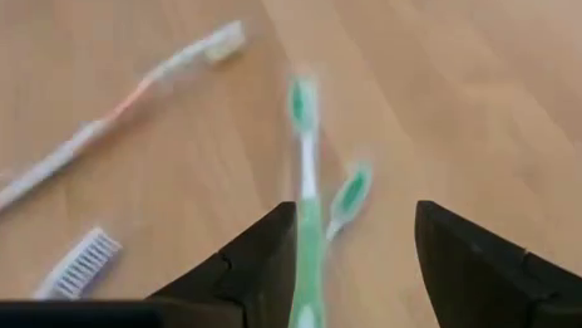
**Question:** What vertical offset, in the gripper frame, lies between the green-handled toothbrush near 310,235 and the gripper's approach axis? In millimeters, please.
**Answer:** Should be 56 millimetres down.

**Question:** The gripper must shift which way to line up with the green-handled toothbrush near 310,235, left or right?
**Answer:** Left, no doubt.

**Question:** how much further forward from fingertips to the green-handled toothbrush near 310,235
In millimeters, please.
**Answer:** 78 millimetres more.

